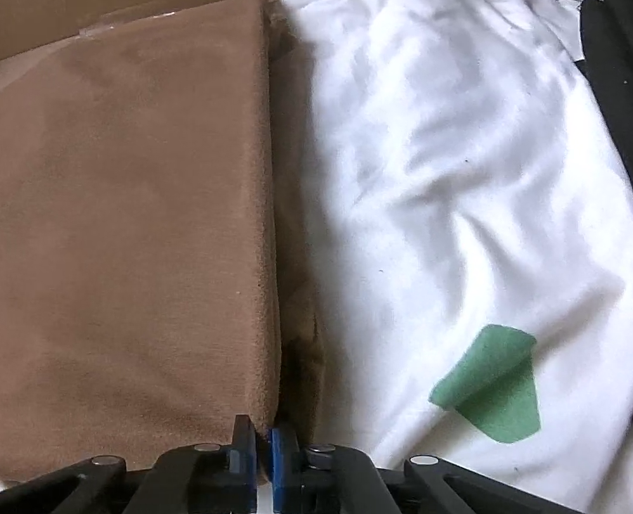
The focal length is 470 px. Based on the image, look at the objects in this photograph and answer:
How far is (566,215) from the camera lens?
0.607 feet

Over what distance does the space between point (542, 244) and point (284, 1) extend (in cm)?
24.0

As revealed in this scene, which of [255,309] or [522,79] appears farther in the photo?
[522,79]

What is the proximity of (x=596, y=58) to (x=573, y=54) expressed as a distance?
0.029 meters

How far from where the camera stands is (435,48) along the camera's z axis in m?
0.243

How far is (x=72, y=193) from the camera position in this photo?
25.0 cm

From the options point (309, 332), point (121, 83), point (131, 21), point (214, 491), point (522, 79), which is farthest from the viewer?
point (131, 21)

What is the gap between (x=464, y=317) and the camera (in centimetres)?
17.6

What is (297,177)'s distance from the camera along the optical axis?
22.9cm

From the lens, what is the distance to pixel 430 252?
195 millimetres

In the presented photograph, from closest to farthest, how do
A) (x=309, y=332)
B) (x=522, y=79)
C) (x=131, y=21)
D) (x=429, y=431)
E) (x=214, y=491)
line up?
(x=214, y=491) → (x=429, y=431) → (x=309, y=332) → (x=522, y=79) → (x=131, y=21)

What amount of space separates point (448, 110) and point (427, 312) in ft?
0.357

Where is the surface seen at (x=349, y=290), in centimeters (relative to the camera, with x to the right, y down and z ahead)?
(1.4, 1.4, 19.5)

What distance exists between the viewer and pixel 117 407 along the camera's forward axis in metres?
0.175

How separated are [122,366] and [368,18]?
0.771ft

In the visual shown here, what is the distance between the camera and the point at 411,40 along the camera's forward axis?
247 millimetres

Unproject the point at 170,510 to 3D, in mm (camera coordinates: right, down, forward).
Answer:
(-22, 39, 63)

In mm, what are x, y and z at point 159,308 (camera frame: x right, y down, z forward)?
(-68, 22, 198)

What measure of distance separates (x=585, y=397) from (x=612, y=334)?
27 mm

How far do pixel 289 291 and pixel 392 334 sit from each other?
0.156 feet

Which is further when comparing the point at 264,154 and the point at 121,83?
the point at 121,83

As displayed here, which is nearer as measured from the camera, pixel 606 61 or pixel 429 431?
pixel 429 431

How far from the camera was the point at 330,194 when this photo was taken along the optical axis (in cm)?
22.0
